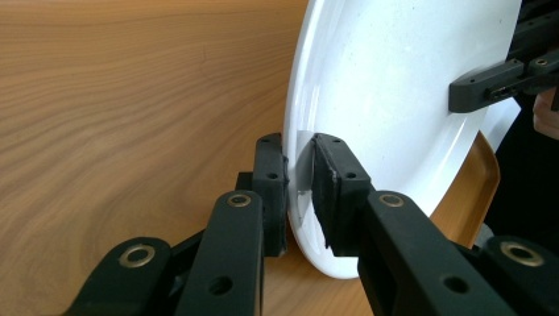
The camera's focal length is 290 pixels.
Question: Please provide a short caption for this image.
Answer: A white dish is held on edge by black gripper jaws above a wooden surface.

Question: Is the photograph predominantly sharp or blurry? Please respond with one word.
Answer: Sharp

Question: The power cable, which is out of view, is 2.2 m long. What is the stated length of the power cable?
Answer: The power cable is stated to be 2.2 m long.

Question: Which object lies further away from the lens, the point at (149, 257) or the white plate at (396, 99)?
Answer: That would be the white plate at (396, 99).

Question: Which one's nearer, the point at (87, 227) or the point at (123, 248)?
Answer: The point at (123, 248) is closer.

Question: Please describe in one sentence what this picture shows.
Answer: A black gripper holds the rim of a glossy white dish upright over a wood-grain surface, while another black gripper is visible at the dish's far side.

